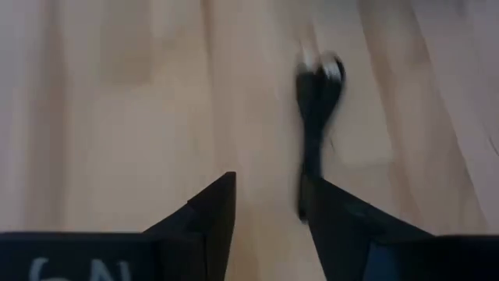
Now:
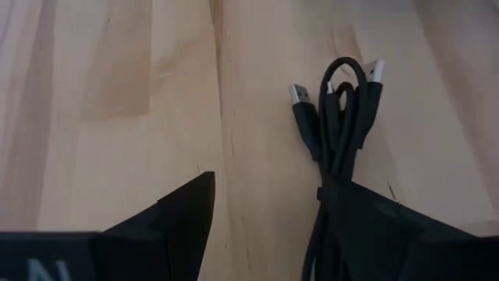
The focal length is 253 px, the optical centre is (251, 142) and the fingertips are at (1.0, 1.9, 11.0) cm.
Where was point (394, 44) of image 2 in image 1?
[342, 38]
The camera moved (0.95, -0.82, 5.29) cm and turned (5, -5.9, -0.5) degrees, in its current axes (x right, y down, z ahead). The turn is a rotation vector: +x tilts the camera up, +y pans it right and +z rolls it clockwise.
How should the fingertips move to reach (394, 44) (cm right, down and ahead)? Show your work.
In image 1: (342, 38)
Lens distortion: small
With the camera's turn undone = (342, 38) rotated by (-5, 5.9, 0.5) degrees = (370, 60)
Disparity in x = 370 - 394 = -24 px
Pixels from centre = 370 - 251 = 119 px
Depth = (focal length * move right - pixels from centre * move ahead) / disparity = (253 * 0.95 - 119 * 5.29) / (-24) = (240.35 - 629.51) / (-24) = -389.16 / (-24) = 16.2 cm
Right of the camera = (x - centre x) * depth / focal length = (394 - 251) * 16.2 / 253 = 9.2 cm
Down from the camera = (y - centre y) * depth / focal length = (44 - 142) * 16.2 / 253 = -6.3 cm
From the fingertips = (right, down, depth) - fingertips = (9.2, -6.3, 16.2) - (1.0, 1.9, 11.0) = (8.2, -8.2, 5.2) cm
Is that point where the fingertips would close? no
